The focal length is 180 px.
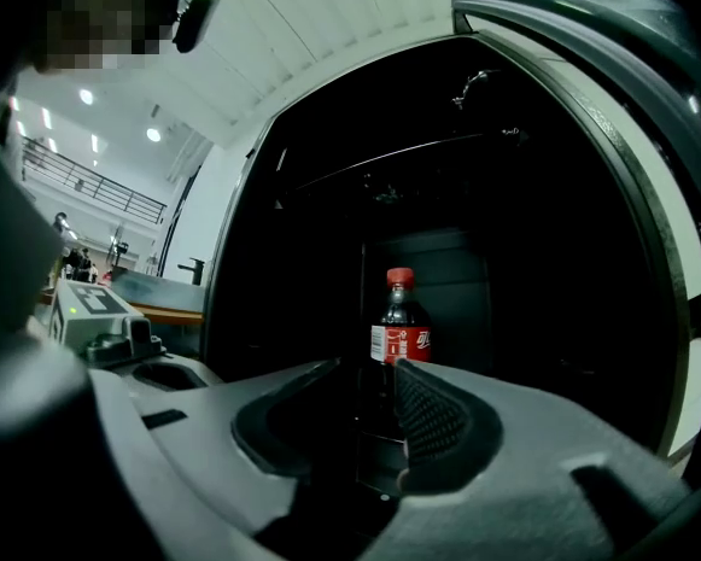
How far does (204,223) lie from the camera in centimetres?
140.2

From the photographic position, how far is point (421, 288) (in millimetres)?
370

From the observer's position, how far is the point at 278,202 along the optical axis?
24.8 centimetres

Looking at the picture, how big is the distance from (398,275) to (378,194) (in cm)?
12.7

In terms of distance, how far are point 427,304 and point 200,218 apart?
216.2 centimetres

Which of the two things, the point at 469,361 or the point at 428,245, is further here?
the point at 428,245

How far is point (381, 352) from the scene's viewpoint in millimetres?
157

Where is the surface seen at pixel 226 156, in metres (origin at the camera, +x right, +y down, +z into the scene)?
(-1.534, -1.475, 1.712)

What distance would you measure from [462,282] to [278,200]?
14.41 inches

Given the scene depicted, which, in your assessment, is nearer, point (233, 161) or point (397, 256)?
point (397, 256)

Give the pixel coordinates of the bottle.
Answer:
[399,331]

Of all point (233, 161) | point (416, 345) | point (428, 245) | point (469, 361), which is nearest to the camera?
point (416, 345)

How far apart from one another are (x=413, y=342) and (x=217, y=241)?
245 millimetres

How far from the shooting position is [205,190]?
5.756 ft

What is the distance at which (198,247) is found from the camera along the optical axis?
133.8cm

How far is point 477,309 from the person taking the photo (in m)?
0.306

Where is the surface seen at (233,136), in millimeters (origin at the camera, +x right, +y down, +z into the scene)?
(-1580, -1856, 1789)

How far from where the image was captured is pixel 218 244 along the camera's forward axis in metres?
0.191
